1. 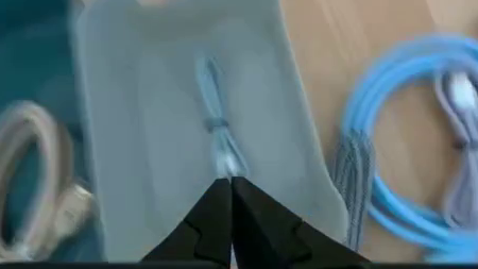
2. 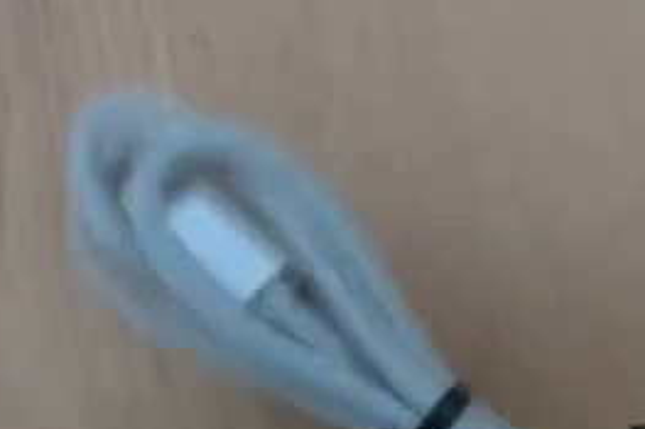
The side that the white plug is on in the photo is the left.
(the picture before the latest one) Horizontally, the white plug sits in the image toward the right.
